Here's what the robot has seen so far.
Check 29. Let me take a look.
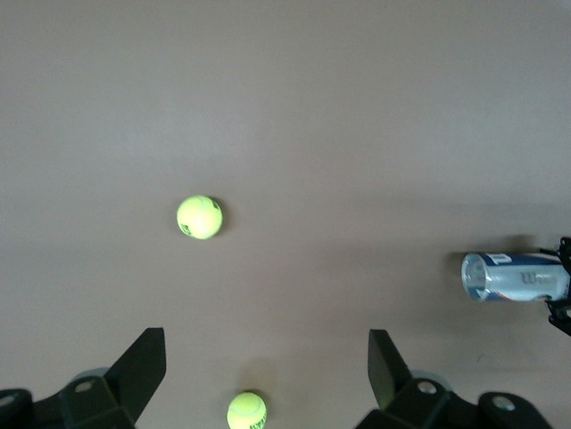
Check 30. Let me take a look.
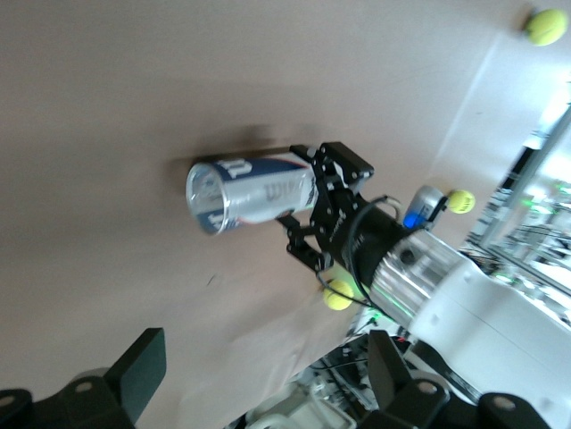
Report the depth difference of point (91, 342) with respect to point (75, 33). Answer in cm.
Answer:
16.3 centimeters
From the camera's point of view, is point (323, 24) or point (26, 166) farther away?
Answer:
point (323, 24)
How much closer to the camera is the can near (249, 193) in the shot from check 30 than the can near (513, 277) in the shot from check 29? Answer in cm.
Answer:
14.0 centimeters
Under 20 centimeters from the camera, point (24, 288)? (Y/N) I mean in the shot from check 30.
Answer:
N
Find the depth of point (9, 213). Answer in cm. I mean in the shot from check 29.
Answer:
59.0 centimeters
